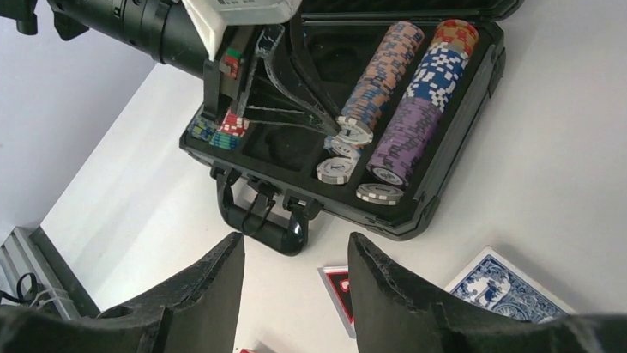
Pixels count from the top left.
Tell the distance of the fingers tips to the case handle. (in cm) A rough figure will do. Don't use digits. twenty-two centimetres
